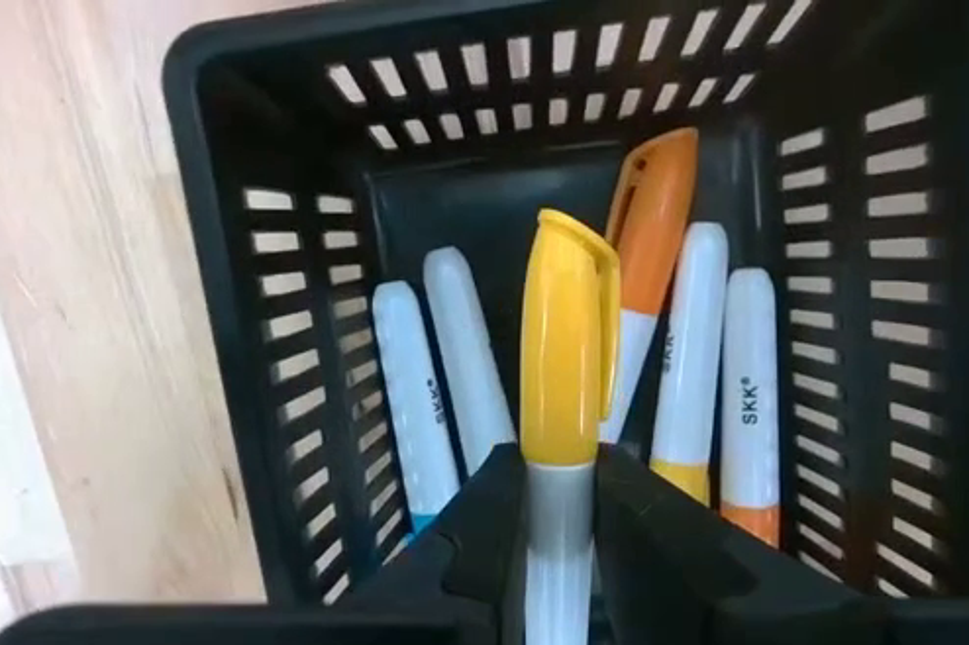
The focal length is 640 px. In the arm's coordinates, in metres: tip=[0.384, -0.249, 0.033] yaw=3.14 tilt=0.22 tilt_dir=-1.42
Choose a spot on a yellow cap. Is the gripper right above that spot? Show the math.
Yellow cap: pixel (567, 336)
Going straight down, the gripper lands at: (558, 463)
Offset right in the picture ≈ 0.000 m
Offset up in the picture ≈ 0.023 m
Picture right, in the arm's axes = (cos(yaw), sin(yaw)) = (cos(3.14), sin(3.14)) = (-1.000, 0.002)
Picture up, in the arm's axes = (-sin(yaw), cos(yaw)) = (-0.002, -1.000)
Move = offset right · picture right + offset up · picture up = 0.000 · (-1.000, 0.002) + 0.023 · (-0.002, -1.000) = (0.000, -0.023) m
Goal = tip + move = (0.384, -0.249) + (0.000, -0.023) = (0.384, -0.272) m
Distance to move = √(0.000² + (-0.023)²) = 0.023 m
Lined up (within 0.02 m)? 0.023 ≥ 0.02, so no
